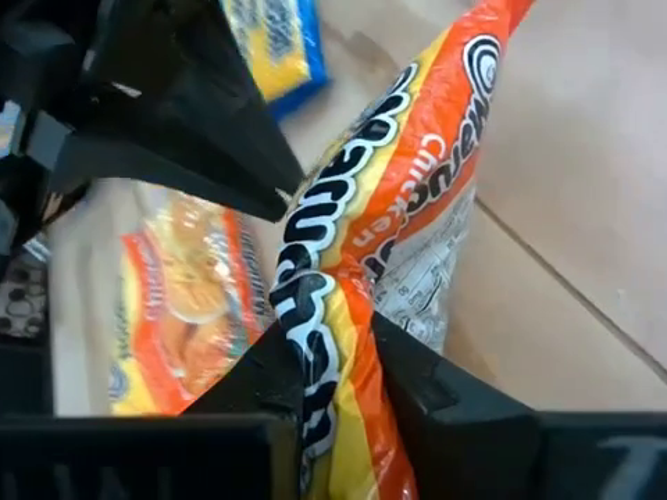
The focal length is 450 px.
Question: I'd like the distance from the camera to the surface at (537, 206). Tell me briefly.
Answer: 6.0 in.

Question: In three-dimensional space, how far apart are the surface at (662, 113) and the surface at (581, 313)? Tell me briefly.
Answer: 2.4 in

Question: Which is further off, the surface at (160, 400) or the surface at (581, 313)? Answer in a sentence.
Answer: It would be the surface at (160, 400).

